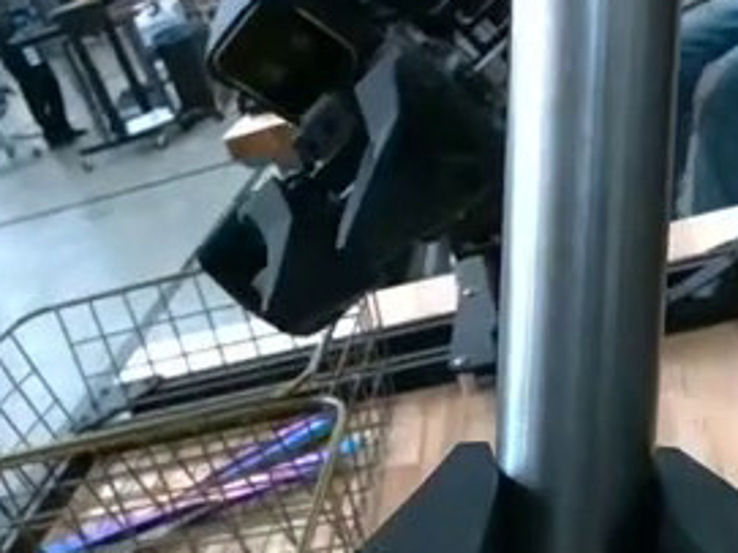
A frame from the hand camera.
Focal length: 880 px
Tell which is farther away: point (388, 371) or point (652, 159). Point (388, 371), it's more distant.
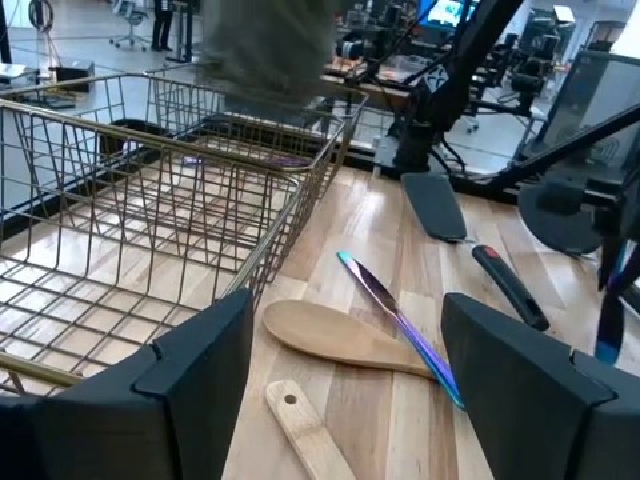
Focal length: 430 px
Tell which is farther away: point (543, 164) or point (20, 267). Point (543, 164), it's more distant.
